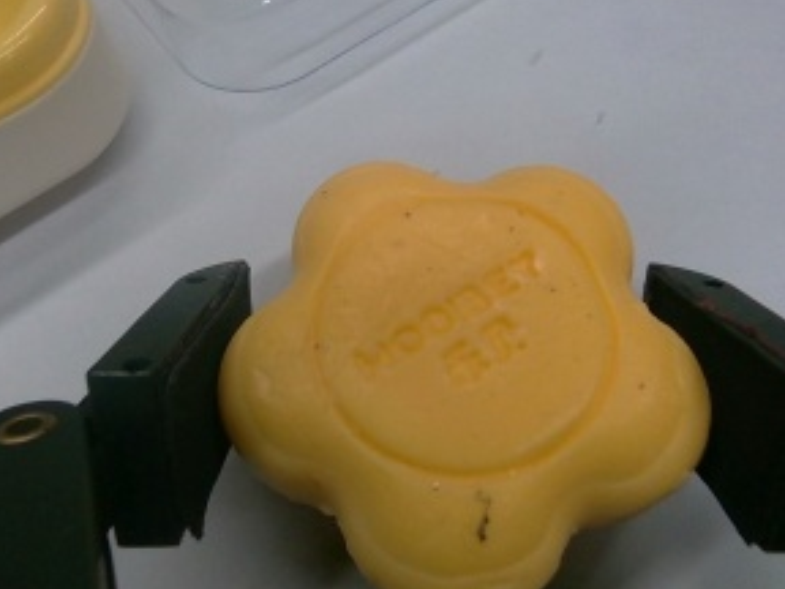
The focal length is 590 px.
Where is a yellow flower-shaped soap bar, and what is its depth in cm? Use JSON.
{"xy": [464, 396], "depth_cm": 6.3}
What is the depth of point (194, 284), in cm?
8.4
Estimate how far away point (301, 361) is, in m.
0.07
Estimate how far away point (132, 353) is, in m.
0.07
